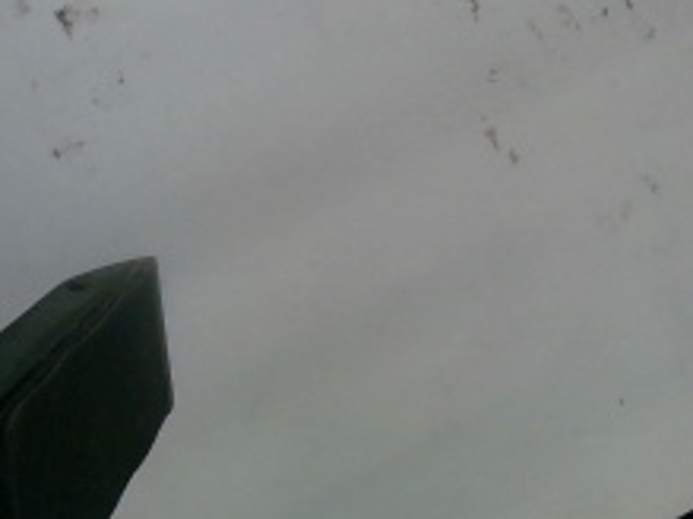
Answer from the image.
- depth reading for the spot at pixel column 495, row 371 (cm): 24.2
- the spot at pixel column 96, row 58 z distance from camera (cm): 22.1
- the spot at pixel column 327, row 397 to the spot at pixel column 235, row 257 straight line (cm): 5.8
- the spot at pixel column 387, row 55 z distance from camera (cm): 22.4
